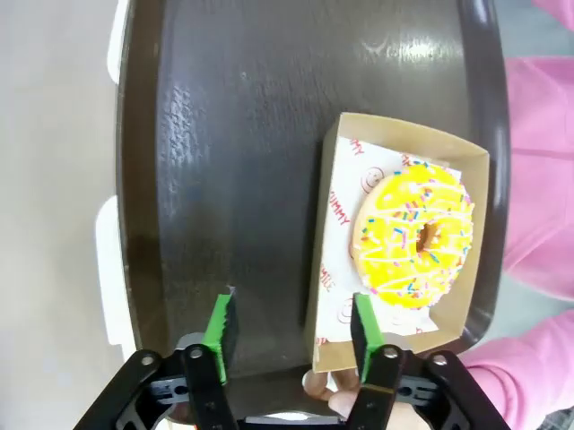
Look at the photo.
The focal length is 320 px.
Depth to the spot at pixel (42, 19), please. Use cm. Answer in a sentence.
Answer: The distance between the lens and the spot at pixel (42, 19) is 25.9 centimeters.
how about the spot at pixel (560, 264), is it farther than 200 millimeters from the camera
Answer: Yes
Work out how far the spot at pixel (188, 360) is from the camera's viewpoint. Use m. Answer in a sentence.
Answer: In camera coordinates, the spot at pixel (188, 360) has a depth of 0.096 meters.
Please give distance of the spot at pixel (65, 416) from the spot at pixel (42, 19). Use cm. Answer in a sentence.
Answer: From the spot at pixel (65, 416) to the spot at pixel (42, 19) it is 54.9 centimeters.
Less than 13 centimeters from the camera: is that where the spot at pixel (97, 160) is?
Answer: No
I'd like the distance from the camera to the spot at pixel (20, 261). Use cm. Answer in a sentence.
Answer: The spot at pixel (20, 261) sits 29.8 centimeters from the camera.
